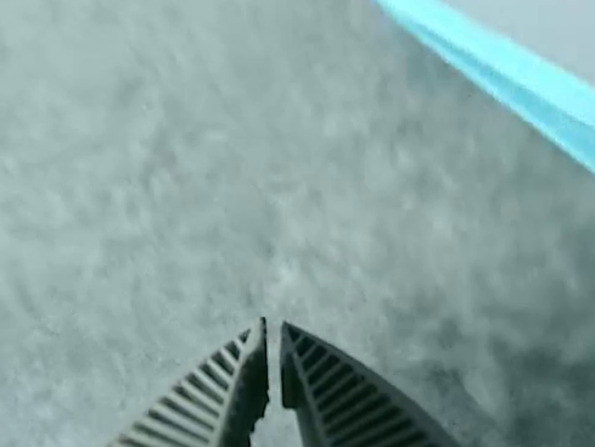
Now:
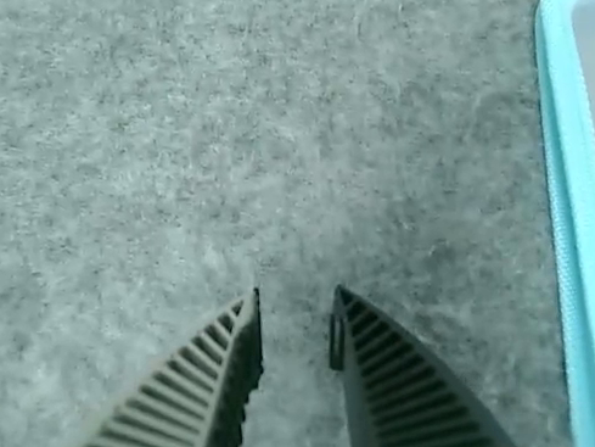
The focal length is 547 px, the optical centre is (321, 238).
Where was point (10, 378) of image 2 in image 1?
[267, 278]
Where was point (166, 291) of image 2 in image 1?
[372, 196]
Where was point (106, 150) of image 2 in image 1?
[311, 114]
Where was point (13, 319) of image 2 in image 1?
[264, 238]
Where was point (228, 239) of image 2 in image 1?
[415, 148]
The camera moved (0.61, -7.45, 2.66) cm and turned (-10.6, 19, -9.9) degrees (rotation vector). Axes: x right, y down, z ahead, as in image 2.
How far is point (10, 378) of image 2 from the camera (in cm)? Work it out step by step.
In image 1: (267, 278)
Lens distortion: small
Without the rotation = (267, 278) rotated by (10.6, -19, 9.9) degrees = (72, 147)
Shift in y = 147 - 378 = -231 px
Pixels from centre = 147 - 238 = -91 px
Depth = (focal length * move down - pixels from centre * move ahead) / shift = (547 * (-7.45) - (-91) * 2.66) / (-231) = (-4075.15 - (-242.06)) / (-231) = -3833.09 / (-231) = 16.6 cm
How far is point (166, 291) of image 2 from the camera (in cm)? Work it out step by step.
In image 1: (372, 196)
Lens distortion: small
Without the rotation = (372, 196) rotated by (10.6, -19, 9.9) degrees = (203, 83)
Shift in y = 83 - 291 = -208 px
Pixels from centre = 83 - 238 = -155 px
Depth = (focal length * move down - pixels from centre * move ahead) / shift = (547 * (-7.45) - (-155) * 2.66) / (-208) = (-4075.15 - (-412.3)) / (-208) = -3662.85 / (-208) = 17.6 cm
